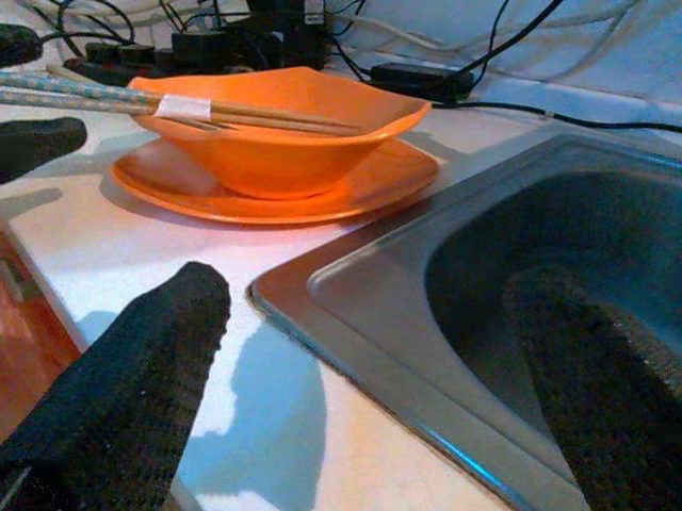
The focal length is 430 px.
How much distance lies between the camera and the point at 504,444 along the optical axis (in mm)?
145

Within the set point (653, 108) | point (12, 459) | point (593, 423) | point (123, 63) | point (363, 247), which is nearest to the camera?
point (12, 459)

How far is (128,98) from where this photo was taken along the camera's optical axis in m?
0.238

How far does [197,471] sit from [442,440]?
8.2cm

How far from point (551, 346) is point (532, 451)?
82 mm

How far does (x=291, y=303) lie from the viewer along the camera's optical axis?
20.5 cm

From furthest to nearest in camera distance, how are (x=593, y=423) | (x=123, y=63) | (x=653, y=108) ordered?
(x=123, y=63) → (x=653, y=108) → (x=593, y=423)

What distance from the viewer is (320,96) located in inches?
13.98

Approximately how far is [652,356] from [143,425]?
0.077m

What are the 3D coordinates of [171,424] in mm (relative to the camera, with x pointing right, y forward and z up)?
(-28, 70, -28)

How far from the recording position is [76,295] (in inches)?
8.28

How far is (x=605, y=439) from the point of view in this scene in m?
0.069

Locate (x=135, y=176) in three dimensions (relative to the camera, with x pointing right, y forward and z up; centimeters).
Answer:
(-13.8, 28.8, 5.0)

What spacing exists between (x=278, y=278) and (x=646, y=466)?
0.178m

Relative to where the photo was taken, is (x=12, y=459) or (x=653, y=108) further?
(x=653, y=108)

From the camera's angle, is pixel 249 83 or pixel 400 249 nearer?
pixel 400 249

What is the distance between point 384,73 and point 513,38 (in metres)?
0.183

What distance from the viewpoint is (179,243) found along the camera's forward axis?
250 mm

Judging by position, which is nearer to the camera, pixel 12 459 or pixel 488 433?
pixel 12 459

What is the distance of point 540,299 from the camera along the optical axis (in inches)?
3.40

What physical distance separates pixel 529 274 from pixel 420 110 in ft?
0.681

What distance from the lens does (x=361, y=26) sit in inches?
26.15

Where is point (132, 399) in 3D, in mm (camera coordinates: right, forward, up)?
(-29, 60, -21)
